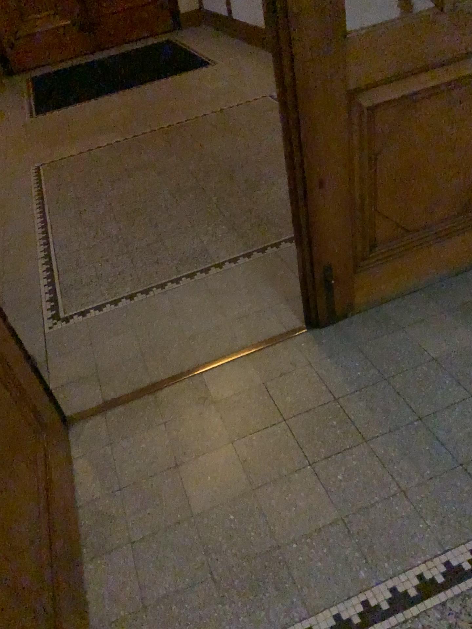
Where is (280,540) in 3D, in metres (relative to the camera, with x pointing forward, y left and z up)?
(1.48, -0.13, -0.66)

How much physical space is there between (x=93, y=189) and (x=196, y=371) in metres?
2.17

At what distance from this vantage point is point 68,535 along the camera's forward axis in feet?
4.78

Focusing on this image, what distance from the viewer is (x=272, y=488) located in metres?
1.62

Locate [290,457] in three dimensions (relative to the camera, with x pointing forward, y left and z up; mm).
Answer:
(1700, -181, -488)

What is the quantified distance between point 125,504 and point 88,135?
3.98 meters

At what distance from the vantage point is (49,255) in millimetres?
3104

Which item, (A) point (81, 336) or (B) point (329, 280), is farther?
(A) point (81, 336)

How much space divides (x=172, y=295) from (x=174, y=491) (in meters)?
1.10

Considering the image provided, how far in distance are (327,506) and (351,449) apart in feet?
0.71

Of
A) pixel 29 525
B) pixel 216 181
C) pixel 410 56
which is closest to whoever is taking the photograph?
pixel 29 525

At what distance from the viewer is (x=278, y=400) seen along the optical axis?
1.90 m

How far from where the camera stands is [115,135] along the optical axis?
4.66m

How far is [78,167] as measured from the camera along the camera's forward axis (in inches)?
164

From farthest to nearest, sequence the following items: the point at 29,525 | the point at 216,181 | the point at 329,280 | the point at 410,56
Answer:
the point at 216,181
the point at 329,280
the point at 410,56
the point at 29,525

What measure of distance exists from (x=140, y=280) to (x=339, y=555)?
67.4 inches

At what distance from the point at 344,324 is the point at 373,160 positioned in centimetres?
68

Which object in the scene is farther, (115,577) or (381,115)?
(381,115)

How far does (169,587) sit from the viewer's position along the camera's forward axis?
1.44 m

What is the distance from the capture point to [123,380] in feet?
6.97

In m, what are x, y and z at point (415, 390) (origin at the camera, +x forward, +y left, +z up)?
(1.81, -0.63, -0.29)

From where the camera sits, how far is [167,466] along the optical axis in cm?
176

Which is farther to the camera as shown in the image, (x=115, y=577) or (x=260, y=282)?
(x=260, y=282)
